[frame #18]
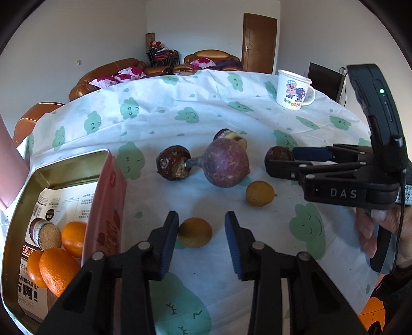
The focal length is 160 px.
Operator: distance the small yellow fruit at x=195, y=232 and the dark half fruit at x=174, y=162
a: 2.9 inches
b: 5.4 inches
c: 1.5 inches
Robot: a
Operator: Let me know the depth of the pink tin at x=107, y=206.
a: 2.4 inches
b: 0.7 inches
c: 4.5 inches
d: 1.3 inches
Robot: c
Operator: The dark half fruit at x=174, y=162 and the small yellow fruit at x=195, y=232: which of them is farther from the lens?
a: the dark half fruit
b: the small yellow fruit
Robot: a
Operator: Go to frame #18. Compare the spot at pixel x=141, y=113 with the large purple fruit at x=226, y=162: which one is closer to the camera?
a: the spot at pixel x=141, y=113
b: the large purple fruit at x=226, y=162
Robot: b
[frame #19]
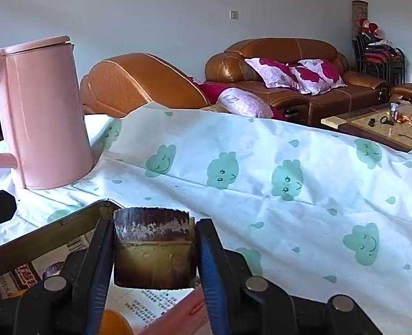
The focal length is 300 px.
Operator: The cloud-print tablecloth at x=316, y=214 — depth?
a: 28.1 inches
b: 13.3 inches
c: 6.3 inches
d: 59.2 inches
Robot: b
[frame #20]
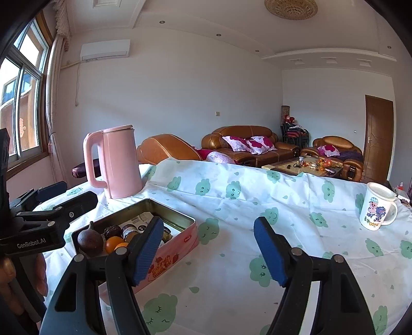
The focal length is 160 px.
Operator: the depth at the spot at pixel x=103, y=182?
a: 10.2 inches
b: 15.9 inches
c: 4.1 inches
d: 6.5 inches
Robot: b
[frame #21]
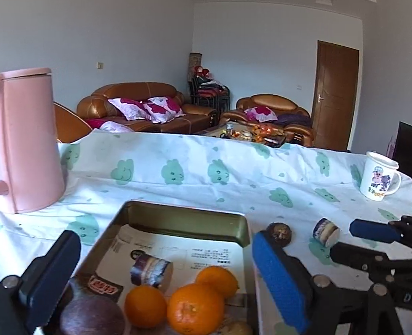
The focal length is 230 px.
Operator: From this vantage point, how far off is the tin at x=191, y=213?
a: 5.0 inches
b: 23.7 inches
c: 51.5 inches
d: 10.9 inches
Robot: d
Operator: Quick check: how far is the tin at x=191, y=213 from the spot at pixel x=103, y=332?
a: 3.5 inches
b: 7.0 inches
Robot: b
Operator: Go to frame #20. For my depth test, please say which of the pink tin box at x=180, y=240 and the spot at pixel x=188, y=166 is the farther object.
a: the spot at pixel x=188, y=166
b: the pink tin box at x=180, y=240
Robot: a
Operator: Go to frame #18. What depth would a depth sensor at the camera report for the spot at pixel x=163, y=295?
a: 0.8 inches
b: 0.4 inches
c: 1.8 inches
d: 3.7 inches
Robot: d
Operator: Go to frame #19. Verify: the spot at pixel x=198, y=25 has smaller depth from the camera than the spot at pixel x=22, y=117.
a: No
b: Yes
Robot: a
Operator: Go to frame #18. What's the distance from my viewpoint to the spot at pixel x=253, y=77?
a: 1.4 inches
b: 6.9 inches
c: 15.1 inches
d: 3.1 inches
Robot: c
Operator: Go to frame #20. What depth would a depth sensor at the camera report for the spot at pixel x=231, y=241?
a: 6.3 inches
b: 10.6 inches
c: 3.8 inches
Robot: b
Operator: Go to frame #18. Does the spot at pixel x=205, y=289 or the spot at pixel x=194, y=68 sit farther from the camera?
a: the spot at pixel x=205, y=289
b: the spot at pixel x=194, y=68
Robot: b
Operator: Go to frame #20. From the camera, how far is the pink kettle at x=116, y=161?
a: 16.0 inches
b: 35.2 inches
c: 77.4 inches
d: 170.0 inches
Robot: a
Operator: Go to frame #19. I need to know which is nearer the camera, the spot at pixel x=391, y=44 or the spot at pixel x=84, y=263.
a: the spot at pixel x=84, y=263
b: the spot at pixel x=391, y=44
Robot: a
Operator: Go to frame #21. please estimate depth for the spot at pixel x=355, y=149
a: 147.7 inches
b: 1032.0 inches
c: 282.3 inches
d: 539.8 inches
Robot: a
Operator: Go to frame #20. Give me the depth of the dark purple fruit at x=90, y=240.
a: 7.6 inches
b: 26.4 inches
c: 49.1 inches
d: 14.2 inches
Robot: a
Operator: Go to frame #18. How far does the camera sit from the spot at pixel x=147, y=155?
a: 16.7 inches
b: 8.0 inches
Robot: b
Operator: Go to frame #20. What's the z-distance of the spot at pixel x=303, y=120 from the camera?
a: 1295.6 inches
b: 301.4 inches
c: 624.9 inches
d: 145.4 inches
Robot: d
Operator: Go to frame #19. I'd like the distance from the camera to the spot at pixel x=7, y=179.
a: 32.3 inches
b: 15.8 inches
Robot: b
